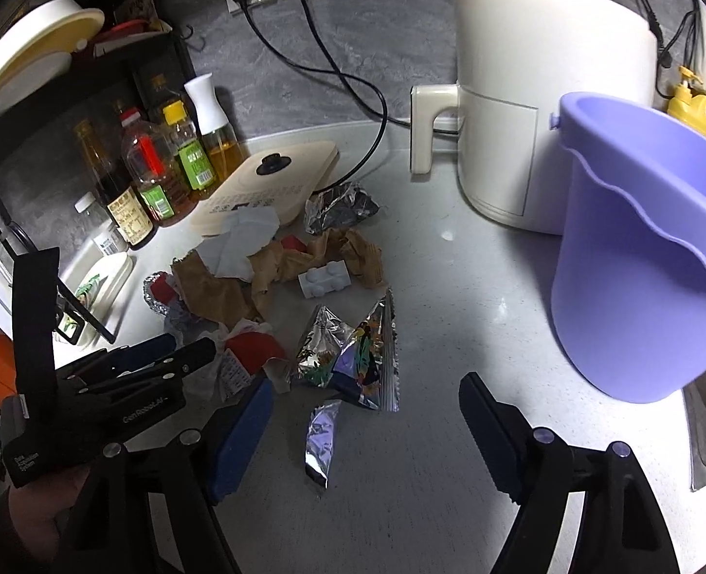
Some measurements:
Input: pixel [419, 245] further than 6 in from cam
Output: Yes
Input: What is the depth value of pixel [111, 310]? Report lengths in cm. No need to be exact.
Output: 32 cm
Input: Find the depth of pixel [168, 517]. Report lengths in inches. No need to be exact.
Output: 6 in
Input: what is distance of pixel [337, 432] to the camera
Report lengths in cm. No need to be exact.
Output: 18 cm
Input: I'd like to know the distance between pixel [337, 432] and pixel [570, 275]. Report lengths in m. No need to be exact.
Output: 0.18 m
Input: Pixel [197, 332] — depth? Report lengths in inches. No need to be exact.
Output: 10 in
